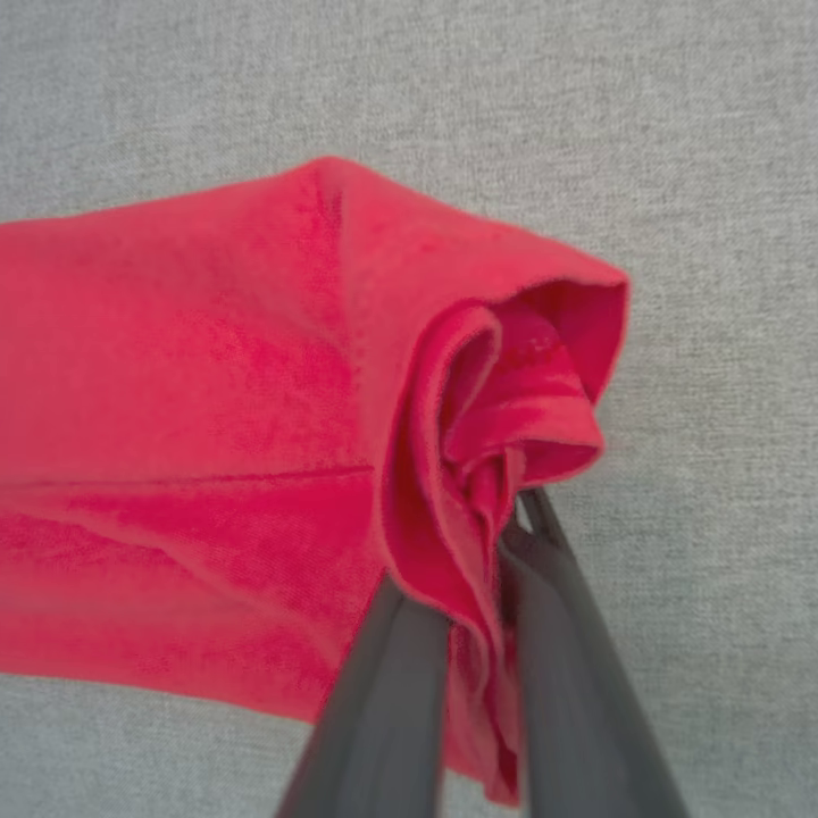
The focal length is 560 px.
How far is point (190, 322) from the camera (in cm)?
15.2
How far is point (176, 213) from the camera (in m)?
0.148
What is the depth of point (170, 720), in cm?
16.1
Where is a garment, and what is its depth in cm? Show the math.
Location: (116, 424)
Edges: (100, 681), (199, 193)
Span in the image = sqrt((199 - 100)**2 + (681 - 193)**2) = 498 px
Real span ~ 14.6 cm
Depth = focal length * real span / span in the image = 560 * 14.6 / 498 = 16.4 cm
